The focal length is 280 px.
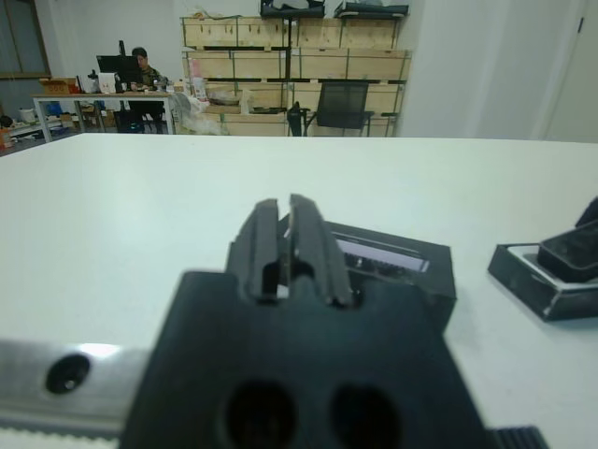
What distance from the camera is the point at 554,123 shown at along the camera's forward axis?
90.23 inches

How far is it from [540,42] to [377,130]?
143.7 cm

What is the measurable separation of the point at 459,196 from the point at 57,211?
446 millimetres

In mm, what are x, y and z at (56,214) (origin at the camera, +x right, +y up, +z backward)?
(-230, 12, -275)

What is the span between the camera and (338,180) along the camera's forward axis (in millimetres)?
385

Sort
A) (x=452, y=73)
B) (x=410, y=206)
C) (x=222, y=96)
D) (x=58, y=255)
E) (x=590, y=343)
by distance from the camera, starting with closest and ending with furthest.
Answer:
(x=590, y=343)
(x=58, y=255)
(x=410, y=206)
(x=452, y=73)
(x=222, y=96)

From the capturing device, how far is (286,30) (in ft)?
8.701

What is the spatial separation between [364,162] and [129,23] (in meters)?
4.269

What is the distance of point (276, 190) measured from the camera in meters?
0.344

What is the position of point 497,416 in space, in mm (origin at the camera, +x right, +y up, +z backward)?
(87, -78, -109)

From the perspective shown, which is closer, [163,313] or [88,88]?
[163,313]

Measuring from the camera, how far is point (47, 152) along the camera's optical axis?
1.683ft

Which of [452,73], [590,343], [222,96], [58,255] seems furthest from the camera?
[222,96]

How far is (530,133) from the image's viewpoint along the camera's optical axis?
245.6 cm

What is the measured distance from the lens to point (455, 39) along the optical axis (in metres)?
2.319

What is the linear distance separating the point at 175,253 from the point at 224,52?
10.370 feet

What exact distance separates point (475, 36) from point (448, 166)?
2.712 metres

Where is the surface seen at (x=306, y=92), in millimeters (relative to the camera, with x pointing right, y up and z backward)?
(220, 1371, -2813)

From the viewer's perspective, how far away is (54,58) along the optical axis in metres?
3.715

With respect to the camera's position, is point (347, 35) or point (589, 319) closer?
point (589, 319)

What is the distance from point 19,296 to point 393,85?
10.374ft

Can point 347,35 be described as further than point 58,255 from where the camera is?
Yes

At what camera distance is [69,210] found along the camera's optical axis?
0.285 m
